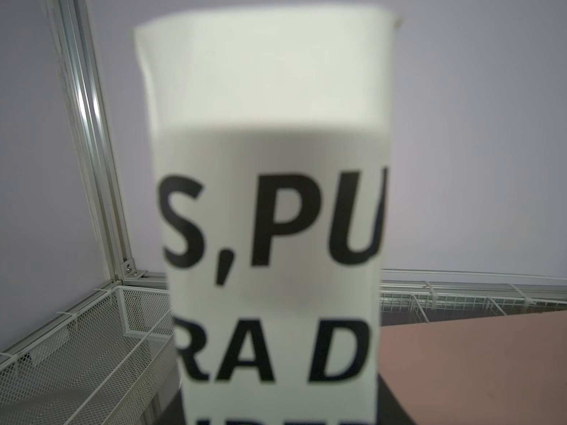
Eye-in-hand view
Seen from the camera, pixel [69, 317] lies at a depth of 0.381m.
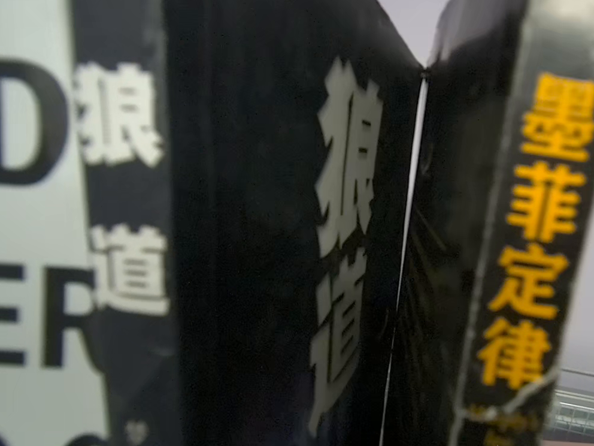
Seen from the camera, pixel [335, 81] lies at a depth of 0.088m.
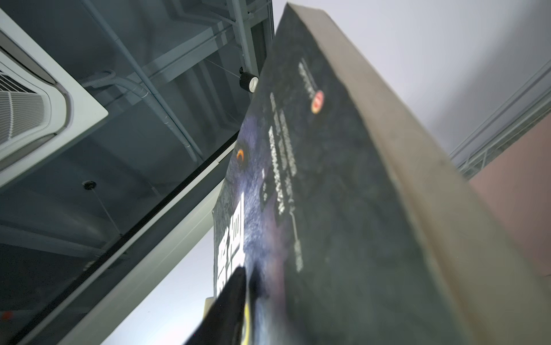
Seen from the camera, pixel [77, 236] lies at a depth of 2.107m.
